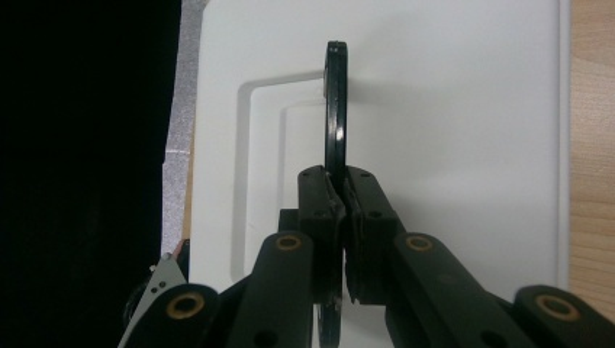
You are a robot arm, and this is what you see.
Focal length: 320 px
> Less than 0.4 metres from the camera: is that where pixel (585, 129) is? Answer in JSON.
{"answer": true}
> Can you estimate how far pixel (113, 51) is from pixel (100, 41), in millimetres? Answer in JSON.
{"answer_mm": 43}
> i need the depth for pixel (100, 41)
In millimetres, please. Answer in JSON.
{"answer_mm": 920}
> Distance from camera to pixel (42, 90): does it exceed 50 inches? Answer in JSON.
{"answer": false}
